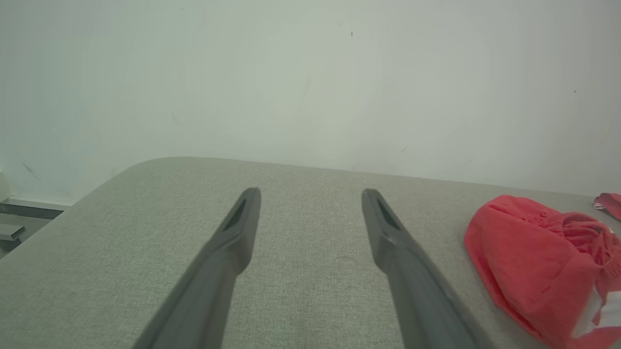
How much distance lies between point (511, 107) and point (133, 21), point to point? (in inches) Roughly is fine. I get 36 in.
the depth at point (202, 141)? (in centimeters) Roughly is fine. I'd say 66 cm.
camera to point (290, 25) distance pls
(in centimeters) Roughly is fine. Somewhere near 56 cm.
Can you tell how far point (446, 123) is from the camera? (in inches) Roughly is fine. Somewhere near 25 in.
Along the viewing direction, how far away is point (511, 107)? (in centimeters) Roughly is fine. Maybe 63 cm.
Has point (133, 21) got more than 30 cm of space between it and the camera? yes
